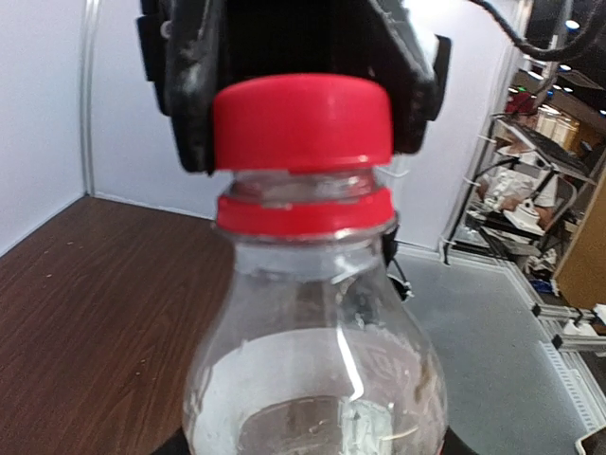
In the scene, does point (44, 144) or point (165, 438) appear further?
point (44, 144)

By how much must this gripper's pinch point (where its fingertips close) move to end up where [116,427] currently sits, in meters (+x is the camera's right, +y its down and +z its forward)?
(-0.230, 0.170, 0.189)

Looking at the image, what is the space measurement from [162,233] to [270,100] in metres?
0.684

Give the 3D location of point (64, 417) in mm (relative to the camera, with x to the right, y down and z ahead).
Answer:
(-298, 217, 263)

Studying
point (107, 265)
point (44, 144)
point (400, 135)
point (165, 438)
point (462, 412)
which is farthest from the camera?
point (44, 144)

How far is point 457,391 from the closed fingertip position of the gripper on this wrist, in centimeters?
44.0

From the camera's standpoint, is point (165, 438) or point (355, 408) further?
point (165, 438)

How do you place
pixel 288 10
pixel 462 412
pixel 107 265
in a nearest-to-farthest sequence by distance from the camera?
pixel 288 10, pixel 462 412, pixel 107 265

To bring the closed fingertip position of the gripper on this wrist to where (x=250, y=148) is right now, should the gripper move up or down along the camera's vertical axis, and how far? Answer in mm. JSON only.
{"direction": "up", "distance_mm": 67}

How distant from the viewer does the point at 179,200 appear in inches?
30.79

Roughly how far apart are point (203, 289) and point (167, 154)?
0.395 m

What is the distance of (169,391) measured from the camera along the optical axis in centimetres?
34.8

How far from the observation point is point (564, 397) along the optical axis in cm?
41.3

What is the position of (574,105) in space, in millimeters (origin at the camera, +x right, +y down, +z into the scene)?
(3881, -1940, 3315)

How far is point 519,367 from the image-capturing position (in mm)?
479

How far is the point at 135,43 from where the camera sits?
0.603 metres

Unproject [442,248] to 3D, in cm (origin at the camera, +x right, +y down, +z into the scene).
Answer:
(34.9, 3.0, 79.9)

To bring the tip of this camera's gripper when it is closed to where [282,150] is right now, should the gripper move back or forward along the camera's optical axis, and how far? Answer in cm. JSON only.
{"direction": "back", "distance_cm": 4.5}

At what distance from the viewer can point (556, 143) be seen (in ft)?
2.160

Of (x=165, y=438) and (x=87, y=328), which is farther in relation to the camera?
(x=87, y=328)

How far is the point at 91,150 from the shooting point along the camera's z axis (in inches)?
28.66

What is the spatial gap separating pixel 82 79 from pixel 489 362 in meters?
1.136

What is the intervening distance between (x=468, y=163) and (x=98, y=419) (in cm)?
86.0

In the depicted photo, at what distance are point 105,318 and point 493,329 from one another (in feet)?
2.356

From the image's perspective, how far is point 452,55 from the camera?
0.586 m

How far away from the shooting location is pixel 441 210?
0.765 meters

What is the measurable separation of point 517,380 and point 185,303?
1.961 ft
